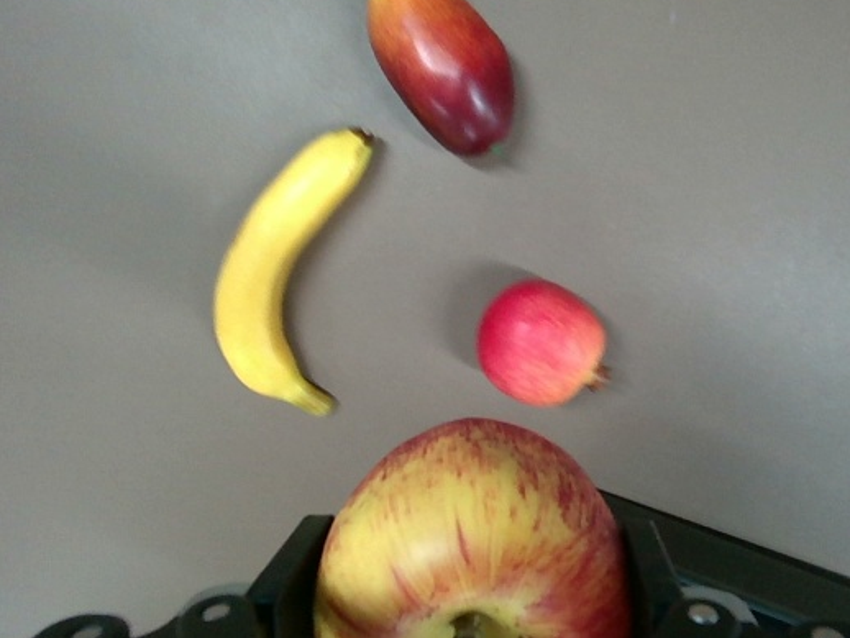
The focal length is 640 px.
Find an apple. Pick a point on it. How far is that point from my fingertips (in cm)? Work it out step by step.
Where the fingertips would meet: at (477, 563), depth ≈ 16.4 cm
Apple: at (471, 571), depth ≈ 12.1 cm
Forward = object depth - fingertip depth = 12.1 - 16.4 = -4.3 cm
Right of the fingertips ≈ 0.2 cm
Down from the fingertips ≈ -1.5 cm
Total distance = √(forward² + right² + down²) = √((-4.3)² + 0.2² + (-1.5)²) = 4.6 cm
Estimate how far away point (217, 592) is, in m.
0.116
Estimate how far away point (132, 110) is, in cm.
41.0
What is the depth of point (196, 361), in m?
0.442
